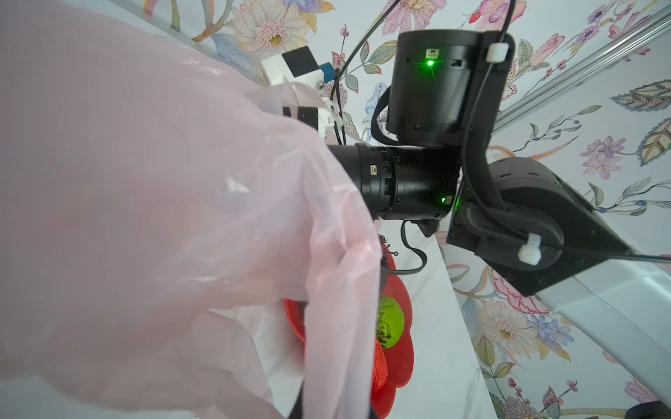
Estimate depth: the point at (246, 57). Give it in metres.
The point at (246, 57) sits about 0.472 metres away.
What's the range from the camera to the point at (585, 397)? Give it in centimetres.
51.4 centimetres.
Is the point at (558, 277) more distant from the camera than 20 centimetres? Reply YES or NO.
NO
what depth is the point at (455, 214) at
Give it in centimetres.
Its depth is about 14.2 centimetres.
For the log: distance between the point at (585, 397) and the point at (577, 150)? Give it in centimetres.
Approximately 53.8 centimetres.
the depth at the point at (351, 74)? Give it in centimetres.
Roughly 55.5 centimetres.
